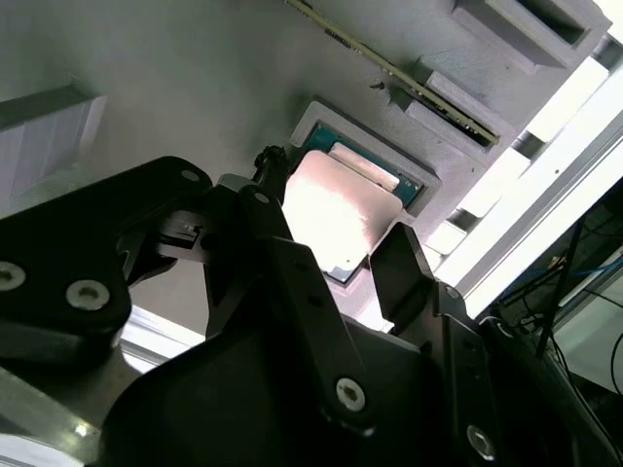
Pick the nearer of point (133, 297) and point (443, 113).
point (443, 113)
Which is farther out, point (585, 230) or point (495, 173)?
point (585, 230)
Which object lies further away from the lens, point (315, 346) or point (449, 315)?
point (449, 315)
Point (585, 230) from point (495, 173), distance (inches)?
about 44.7 inches
